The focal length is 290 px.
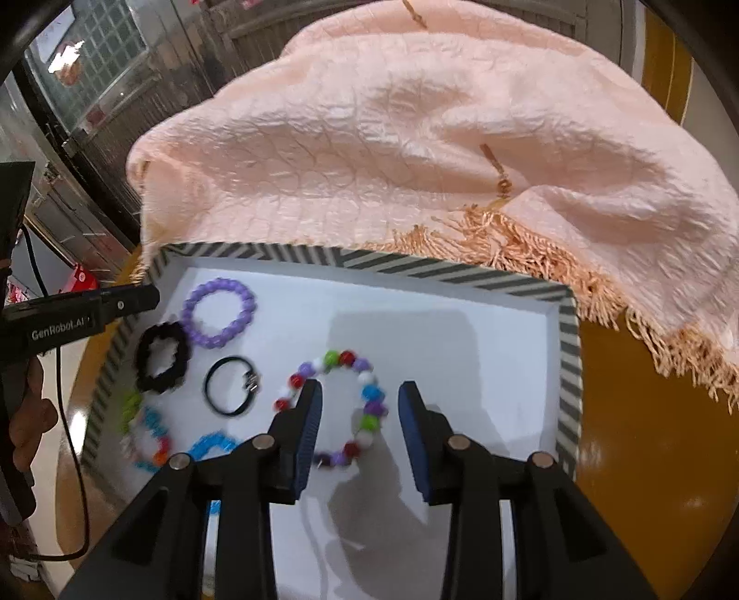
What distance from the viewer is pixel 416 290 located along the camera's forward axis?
0.181m

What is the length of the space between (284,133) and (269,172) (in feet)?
0.180

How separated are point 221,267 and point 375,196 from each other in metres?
0.147

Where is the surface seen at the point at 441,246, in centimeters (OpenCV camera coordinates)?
(6.2, -5.1, 19.9)

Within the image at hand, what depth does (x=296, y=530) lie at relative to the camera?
12.7 centimetres

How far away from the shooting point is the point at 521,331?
159 mm

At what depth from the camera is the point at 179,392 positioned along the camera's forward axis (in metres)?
0.181

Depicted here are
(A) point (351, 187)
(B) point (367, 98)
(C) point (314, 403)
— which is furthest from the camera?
(A) point (351, 187)

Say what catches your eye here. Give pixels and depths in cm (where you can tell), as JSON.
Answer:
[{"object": "striped tray", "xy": [571, 369], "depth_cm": 11.8}, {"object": "multicolored bead bracelet", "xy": [335, 406]}]

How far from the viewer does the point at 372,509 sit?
0.422 feet

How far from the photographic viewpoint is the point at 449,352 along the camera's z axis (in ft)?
0.533

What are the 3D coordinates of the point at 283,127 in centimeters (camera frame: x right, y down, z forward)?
(-5.6, -14.5, 17.9)

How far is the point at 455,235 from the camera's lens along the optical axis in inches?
7.95

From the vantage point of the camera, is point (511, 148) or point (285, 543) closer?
point (285, 543)

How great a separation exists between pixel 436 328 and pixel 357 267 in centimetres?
6.3

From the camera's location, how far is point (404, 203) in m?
0.225

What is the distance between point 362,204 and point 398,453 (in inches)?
7.78

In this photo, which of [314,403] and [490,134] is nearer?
[314,403]
